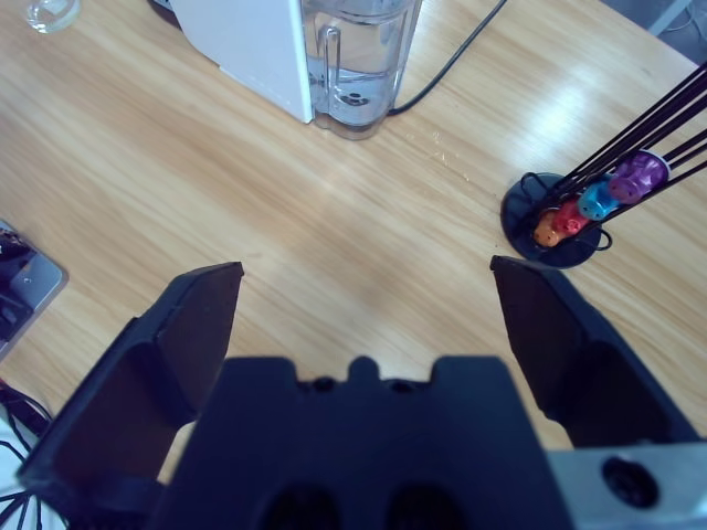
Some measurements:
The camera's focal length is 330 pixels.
In the actual world, point (298, 89) is how far from point (565, 336), in m? Roughly is fine. Just the number. -> 0.33
Checking: how far is point (376, 106) from my camera right now, in m? Roughly is fine. Just the number. -> 0.33
Of point (302, 62) and point (559, 179), which one is farther from the camera? -> point (559, 179)
Depth of point (389, 171) from the viewer, in m? Roughly is fine. Just the number. -> 0.36
Let me know the depth of point (298, 89). (Unit: m) Roughly is fine. Just the number. -> 0.32
What distance is point (536, 142) from the camera at, in m? Roughly is fine. Just the number. -> 0.39
